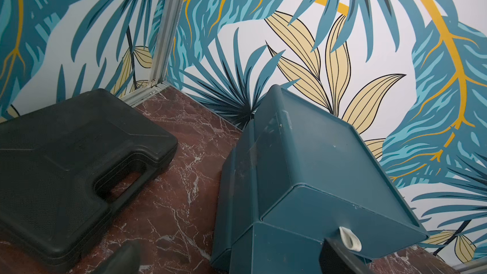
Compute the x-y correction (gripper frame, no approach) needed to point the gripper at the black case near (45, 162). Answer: 233 mm to the left, 45 mm down.
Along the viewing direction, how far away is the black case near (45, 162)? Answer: 242 mm.
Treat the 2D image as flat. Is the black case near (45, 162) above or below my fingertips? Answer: Above.
